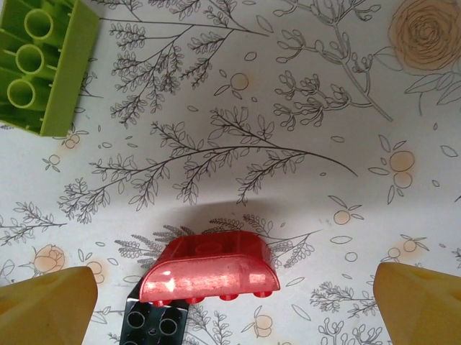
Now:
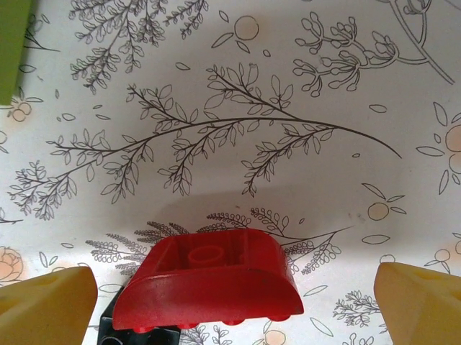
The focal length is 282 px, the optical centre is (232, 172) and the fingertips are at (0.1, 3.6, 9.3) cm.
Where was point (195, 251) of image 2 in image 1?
[200, 246]
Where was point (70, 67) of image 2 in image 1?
[110, 109]
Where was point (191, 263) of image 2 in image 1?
[198, 253]
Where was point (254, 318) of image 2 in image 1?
[244, 293]
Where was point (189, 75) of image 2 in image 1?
[197, 115]
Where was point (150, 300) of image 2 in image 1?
[168, 279]
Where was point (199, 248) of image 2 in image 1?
[203, 244]
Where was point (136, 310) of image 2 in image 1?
[157, 287]
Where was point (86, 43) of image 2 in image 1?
[123, 92]
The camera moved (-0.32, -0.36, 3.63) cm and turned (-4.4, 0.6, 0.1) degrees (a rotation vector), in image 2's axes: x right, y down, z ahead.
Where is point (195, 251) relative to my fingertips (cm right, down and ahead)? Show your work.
In image 1: (200, 246)
Lens distortion: small
Without the rotation = (200, 246) rotated by (4.4, -0.6, -0.1) degrees = (198, 223)
Disparity in y = 223 − 251 = -28 px
Pixels from centre = 223 − 172 = 51 px
Depth = (focal length × move down − pixels from centre × move ahead) / disparity = (282 × (-0.36) − 51 × 3.63) / (-28) = (-101.52 − 185.13) / (-28) = -286.65 / (-28) = 10.2 cm
Right of the camera = (x − centre x) × depth / focal length = (195 − 232) × 10.2 / 282 = -1.3 cm
Down from the camera = (y − centre y) × depth / focal length = (251 − 172) × 10.2 / 282 = 2.9 cm
From the fingertips = (right, down, depth) − fingertips = (-1.3, 2.9, 10.2) − (0.1, 3.6, 9.3) = (-1.4, -0.7, 0.9) cm
If I closed now, would that point be between the fingertips? maybe
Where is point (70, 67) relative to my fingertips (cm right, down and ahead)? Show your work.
In image 1: (110, 109)
Lens distortion: small
Without the rotation = (110, 109) rotated by (4.4, -0.6, -0.1) degrees = (104, 86)
Disparity in x = 104 − 70 = 34 px
Pixels from centre = 104 − 232 = -128 px
Depth = (focal length × move right − pixels from centre × move ahead) / disparity = (282 × (-0.32) − (-128) × 3.63) / 34 = (-90.24 − (-464.64)) / 34 = 374.4 / 34 = 11.0 cm
Right of the camera = (x − centre x) × depth / focal length = (70 − 232) × 11.0 / 282 = -6.3 cm
Down from the camera = (y − centre y) × depth / focal length = (67 − 172) × 11.0 / 282 = -4.1 cm
From the fingertips = (right, down, depth) − fingertips = (-6.3, -4.1, 11.0) − (0.1, 3.6, 9.3) = (-6.4, -7.7, 1.7) cm
If I closed now, would that point be between the fingertips? no
